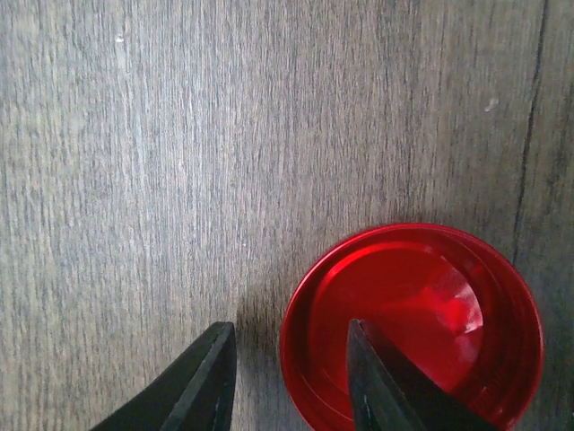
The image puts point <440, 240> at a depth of 3.7 inches.
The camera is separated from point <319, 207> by 3.9 inches.
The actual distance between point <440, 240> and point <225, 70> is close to 2.9 inches.
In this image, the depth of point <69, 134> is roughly 4.0 inches.
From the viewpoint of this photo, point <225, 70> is 3.8 inches away.
